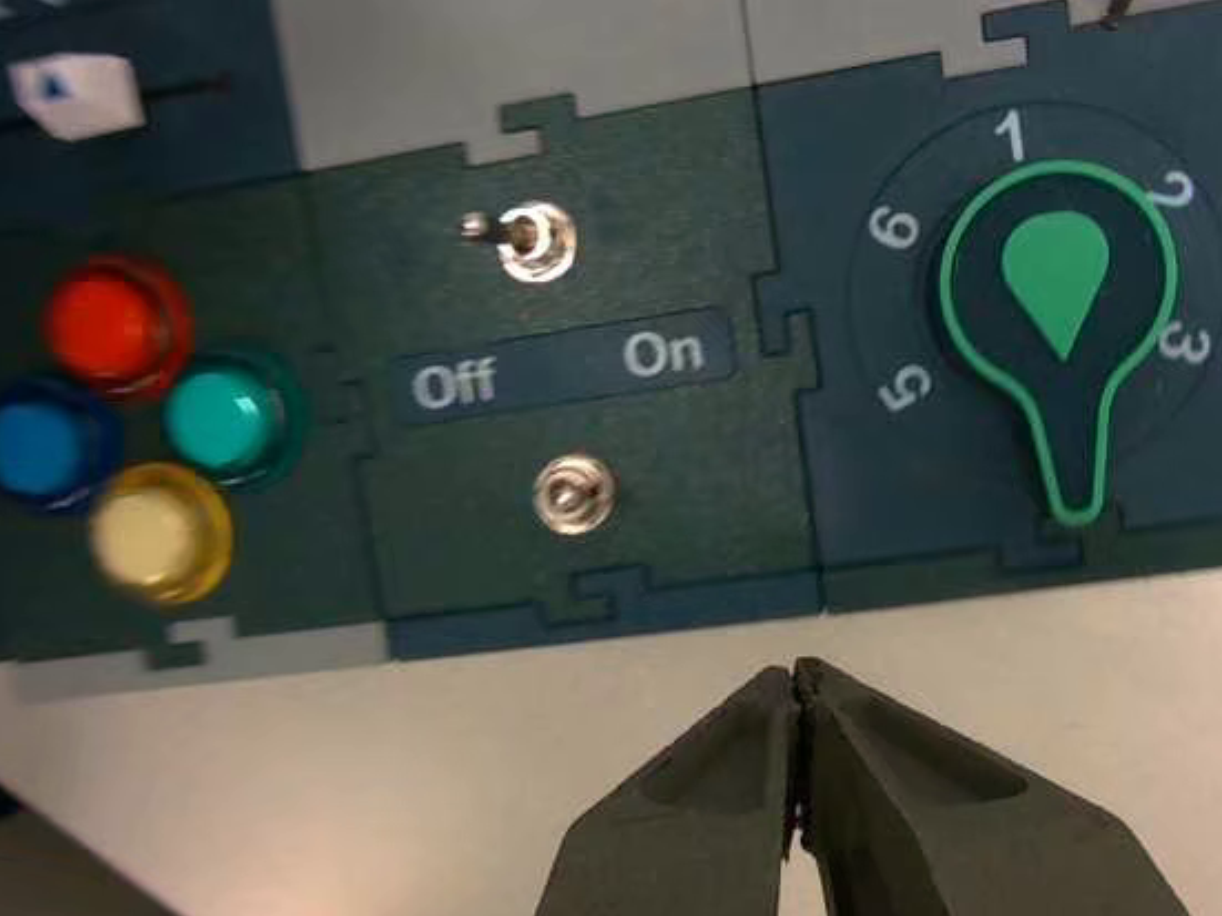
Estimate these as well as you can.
Input: Find the true width of the bottom switch located at (568, 497).
Options: 31 mm | 18 mm
Output: 18 mm
Input: Where along the depth axis is the top switch located at (528, 240), counting from the camera?
Options: 133 mm | 195 mm | 285 mm | 418 mm
Output: 195 mm
Input: Quick one: depth of the bottom switch located at (568, 497)?
Options: 419 mm | 97 mm | 202 mm
Output: 202 mm
